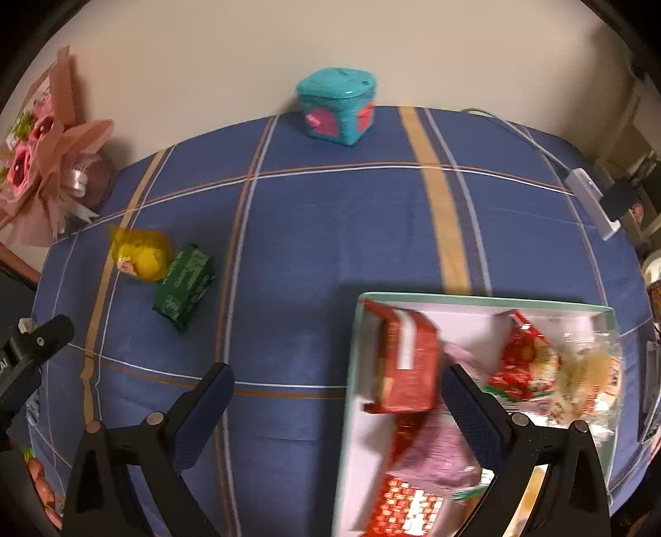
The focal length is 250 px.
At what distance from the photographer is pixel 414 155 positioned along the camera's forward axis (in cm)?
26.9

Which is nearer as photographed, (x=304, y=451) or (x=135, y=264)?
(x=304, y=451)

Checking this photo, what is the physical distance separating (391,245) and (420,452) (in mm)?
175

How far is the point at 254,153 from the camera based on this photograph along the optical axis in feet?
0.987

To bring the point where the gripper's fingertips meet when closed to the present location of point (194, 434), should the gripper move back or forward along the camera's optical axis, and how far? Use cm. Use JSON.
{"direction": "back", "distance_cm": 6.3}

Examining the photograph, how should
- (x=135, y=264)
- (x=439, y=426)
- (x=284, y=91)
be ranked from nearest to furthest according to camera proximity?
(x=439, y=426), (x=135, y=264), (x=284, y=91)

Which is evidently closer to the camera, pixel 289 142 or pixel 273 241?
pixel 273 241

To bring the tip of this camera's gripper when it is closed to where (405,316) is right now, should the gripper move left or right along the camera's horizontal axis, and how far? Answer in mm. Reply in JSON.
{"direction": "right", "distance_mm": 48}

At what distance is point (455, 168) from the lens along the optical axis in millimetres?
257

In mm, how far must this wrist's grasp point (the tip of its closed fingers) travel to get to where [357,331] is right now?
57

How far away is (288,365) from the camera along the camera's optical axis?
0.666ft

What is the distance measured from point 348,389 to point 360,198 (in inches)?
7.29

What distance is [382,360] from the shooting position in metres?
0.163

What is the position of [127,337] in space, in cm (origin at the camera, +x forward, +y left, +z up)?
(22.8, 25.1, -5.7)

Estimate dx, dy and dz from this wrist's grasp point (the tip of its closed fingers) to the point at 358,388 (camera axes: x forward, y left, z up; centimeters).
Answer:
(5.3, -1.7, -3.7)

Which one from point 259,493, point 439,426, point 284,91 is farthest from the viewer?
point 284,91

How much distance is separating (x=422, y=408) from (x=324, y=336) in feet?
0.323

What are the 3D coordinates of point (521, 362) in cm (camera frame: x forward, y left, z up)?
(14.3, -13.6, -5.2)

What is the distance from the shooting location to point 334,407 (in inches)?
7.39

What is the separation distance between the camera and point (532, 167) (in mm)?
254

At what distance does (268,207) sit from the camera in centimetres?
26.0

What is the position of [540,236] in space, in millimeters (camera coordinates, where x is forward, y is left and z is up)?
(217, -237, 62)

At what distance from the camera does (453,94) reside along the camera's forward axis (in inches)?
11.13

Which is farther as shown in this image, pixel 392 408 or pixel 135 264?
pixel 135 264

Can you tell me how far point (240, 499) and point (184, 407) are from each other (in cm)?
18.0

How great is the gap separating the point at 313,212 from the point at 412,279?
11.9 cm

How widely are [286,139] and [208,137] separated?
164 mm
